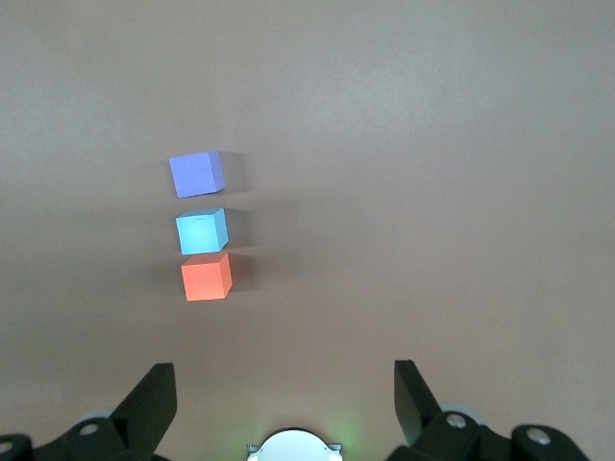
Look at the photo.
Question: Is the blue block at (202, 230) less than 30 inches away from the gripper tips or not? Format: JSON
Answer: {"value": true}

